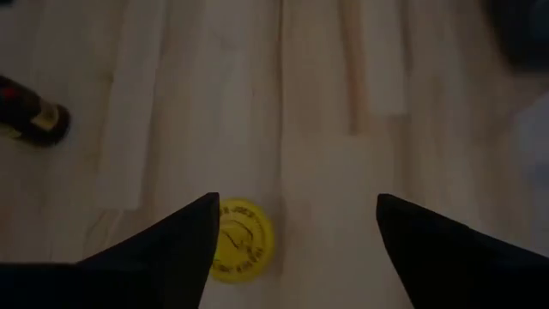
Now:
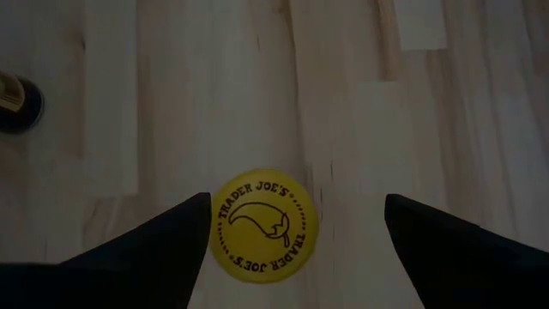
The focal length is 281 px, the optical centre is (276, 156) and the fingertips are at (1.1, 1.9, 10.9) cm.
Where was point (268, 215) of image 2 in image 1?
[238, 231]
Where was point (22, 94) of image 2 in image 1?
[56, 118]
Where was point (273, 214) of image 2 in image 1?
[242, 230]
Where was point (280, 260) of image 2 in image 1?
[243, 266]
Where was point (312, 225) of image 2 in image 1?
[270, 242]
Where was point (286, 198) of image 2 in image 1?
[252, 220]
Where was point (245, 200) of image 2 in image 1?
[223, 218]
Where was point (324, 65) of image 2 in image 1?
[305, 118]
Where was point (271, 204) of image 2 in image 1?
[241, 223]
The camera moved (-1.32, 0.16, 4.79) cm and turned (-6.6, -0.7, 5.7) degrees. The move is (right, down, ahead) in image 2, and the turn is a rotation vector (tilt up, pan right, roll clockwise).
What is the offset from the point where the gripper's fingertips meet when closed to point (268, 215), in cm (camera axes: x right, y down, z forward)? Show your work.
In image 1: (238, 231)
Lens distortion: small
With the camera's turn undone = (238, 231) rotated by (6.6, 0.7, -5.7) degrees = (248, 200)
Parallax in x = 248 − 268 = -20 px
Pixels from centre = 248 − 276 = -28 px
Depth = (focal length × move right − pixels from centre × move ahead) / parallax = (281 × (-1.32) − (-28) × 4.79) / (-20) = (-370.92 − (-134.12)) / (-20) = -236.8 / (-20) = 11.8 cm
Right of the camera = (x − centre x) × depth / focal length = (268 − 276) × 11.8 / 281 = -0.3 cm
Down from the camera = (y − centre y) × depth / focal length = (215 − 156) × 11.8 / 281 = 2.5 cm
Offset = (right, down, depth) − fingertips = (-0.3, 2.5, 11.8) − (1.1, 1.9, 10.9) = (-1.4, 0.6, 0.9) cm
Is that point where the fingertips would close? maybe
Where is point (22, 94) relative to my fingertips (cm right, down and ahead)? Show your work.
In image 1: (56, 118)
Lens distortion: small
With the camera's turn undone = (56, 118) rotated by (6.6, 0.7, -5.7) degrees = (53, 107)
Parallax in x = 53 − 22 = 31 px
Pixels from centre = 53 − 276 = -223 px
Depth = (focal length × move right − pixels from centre × move ahead) / parallax = (281 × (-1.32) − (-223) × 4.79) / 31 = (-370.92 − (-1068.17)) / 31 = 697.25 / 31 = 22.5 cm
Right of the camera ≈ -20.7 cm
Down from the camera ≈ -5.0 cm
Offset = (right, down, depth) − fingertips = (-20.7, -5.0, 22.5) − (1.1, 1.9, 10.9) = (-21.8, -6.9, 11.6) cm
Is that point where the fingertips would close? no
